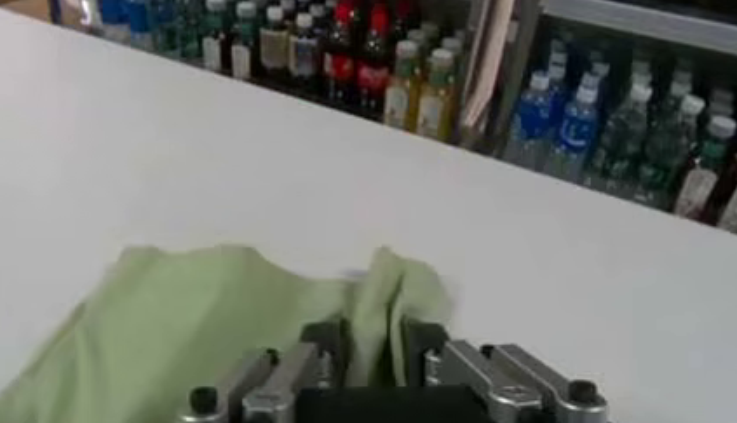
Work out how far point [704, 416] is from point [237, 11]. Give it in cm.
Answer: Approximately 110.7 cm.
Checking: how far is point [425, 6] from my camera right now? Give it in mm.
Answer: Approximately 1141 mm.
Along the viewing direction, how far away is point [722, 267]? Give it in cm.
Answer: Approximately 27.3 cm.
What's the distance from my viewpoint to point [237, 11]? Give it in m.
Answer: Approximately 1.136 m.
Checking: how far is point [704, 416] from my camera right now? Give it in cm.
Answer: Approximately 20.9 cm.
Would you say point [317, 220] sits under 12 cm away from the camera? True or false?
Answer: False.
